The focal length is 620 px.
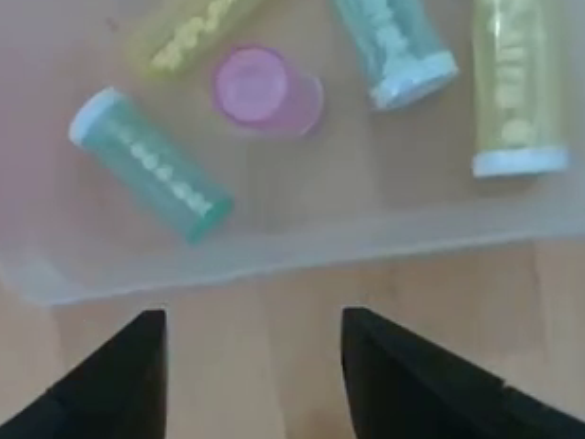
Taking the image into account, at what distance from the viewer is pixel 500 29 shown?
8.01 inches

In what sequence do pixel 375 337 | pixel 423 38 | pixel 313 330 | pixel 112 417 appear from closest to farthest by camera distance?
pixel 112 417 → pixel 375 337 → pixel 423 38 → pixel 313 330

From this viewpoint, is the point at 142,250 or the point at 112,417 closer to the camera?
the point at 112,417

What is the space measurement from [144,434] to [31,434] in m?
0.021

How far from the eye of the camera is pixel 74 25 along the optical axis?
0.233 meters

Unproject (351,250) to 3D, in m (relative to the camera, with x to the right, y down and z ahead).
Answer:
(0.019, 0.011, 0.216)

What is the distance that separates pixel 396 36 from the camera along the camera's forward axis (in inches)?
7.49

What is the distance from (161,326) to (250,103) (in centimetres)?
11.7

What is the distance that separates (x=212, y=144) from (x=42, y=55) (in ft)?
0.230

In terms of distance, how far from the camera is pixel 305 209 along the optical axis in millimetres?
218

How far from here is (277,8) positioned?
8.59 inches

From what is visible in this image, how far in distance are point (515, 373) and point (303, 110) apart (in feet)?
0.364

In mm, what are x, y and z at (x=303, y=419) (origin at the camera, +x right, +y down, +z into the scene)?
(3, 73, 224)

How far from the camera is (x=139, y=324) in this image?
96mm

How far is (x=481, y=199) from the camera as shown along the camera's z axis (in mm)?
208

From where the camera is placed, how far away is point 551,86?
202 millimetres

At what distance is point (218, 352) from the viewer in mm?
229

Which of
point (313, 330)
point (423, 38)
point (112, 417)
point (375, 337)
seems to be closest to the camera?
point (112, 417)

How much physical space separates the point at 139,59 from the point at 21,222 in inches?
3.10

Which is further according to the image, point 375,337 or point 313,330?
point 313,330

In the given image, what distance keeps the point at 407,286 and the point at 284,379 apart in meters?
0.056

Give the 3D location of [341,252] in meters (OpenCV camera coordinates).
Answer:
(0.016, 0.012, 0.216)

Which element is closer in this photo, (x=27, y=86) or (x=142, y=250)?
(x=27, y=86)
